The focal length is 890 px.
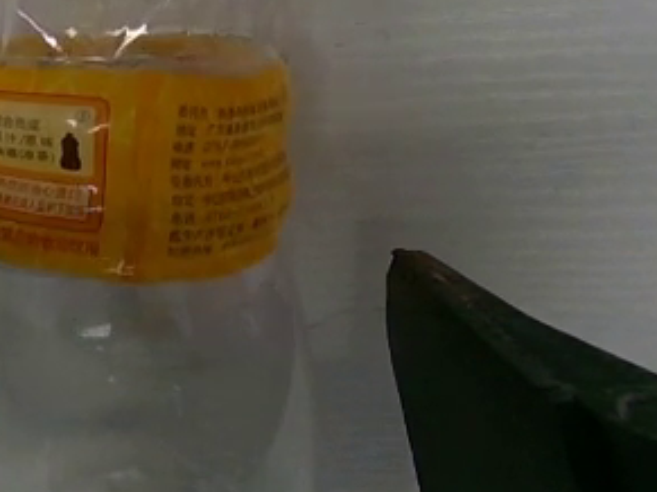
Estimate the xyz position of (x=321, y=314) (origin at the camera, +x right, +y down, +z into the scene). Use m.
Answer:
(-0.002, 0.014, 0.183)

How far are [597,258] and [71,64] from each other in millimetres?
110

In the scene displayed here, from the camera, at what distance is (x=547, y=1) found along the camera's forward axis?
160 mm

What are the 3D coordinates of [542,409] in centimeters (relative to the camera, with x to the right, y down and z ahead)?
(2.0, 1.5, 9.1)

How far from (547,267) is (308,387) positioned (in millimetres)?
53

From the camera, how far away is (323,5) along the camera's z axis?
0.16m

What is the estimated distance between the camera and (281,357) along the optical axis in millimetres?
170

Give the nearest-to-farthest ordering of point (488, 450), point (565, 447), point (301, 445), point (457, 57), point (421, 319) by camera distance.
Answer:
point (565, 447) < point (488, 450) < point (421, 319) < point (457, 57) < point (301, 445)

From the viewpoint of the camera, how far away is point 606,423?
8.2cm

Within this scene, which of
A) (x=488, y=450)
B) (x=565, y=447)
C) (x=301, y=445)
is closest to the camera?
(x=565, y=447)

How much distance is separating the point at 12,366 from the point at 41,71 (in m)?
0.05

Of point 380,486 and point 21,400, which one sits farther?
point 380,486

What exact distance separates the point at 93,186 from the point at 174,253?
1.5cm

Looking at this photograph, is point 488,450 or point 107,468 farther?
point 107,468

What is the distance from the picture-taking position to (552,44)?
6.42 inches

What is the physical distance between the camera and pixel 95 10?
0.12 metres

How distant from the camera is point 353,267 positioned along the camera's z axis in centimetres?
17.9

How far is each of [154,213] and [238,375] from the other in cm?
4.5

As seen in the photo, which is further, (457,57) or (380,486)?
(380,486)

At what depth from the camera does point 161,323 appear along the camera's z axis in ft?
0.46

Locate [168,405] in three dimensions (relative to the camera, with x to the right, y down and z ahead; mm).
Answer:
(-26, 26, 145)

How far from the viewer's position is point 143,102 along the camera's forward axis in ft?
0.37

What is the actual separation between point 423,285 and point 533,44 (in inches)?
2.25
